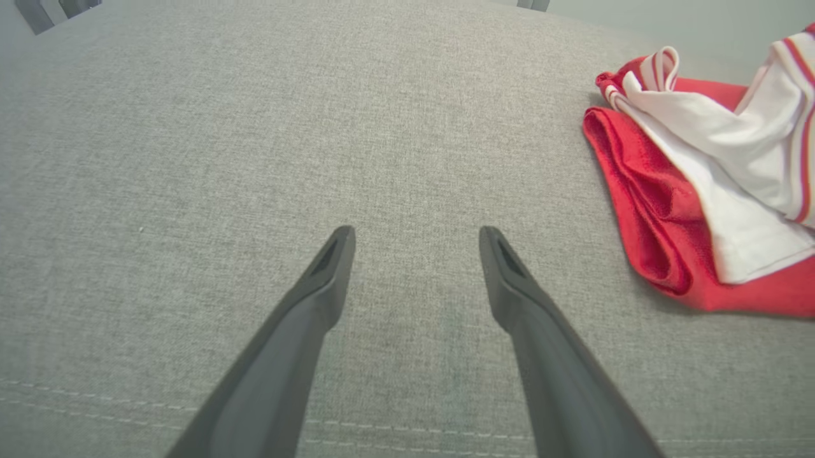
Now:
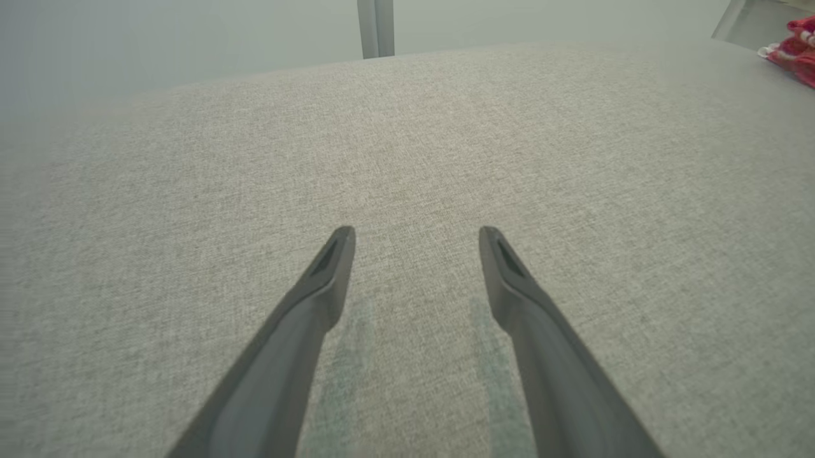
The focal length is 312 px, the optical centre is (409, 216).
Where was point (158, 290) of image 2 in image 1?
[413, 73]
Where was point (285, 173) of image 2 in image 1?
[486, 47]
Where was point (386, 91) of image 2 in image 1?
[557, 27]
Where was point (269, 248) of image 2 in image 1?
[477, 77]
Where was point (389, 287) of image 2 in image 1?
[551, 116]
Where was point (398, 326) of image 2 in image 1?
[554, 133]
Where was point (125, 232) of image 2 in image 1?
[387, 43]
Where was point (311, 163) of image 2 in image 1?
[503, 47]
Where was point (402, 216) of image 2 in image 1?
[563, 90]
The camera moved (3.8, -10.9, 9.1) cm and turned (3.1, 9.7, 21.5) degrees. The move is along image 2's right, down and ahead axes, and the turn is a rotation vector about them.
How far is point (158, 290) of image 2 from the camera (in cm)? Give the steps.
Match in image 1: (413, 73)
Lens distortion: too large to triangulate
Estimated depth ≈ 12.9 cm
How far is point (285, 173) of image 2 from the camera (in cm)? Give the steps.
Match in image 1: (486, 47)
Lens distortion: small
With the camera's turn undone = (486, 47) rotated by (-3.1, -9.7, -21.5) degrees = (371, 63)
Shift in y = 63 - 173 = -110 px
Pixels from centre = 63 - 216 = -153 px
Depth = (focal length * move down - pixels from centre * move ahead) / shift = (312 * (-10.9) - (-153) * 9.1) / (-110) = (-3400.8 - (-1392.3)) / (-110) = -2008.5 / (-110) = 18.3 cm
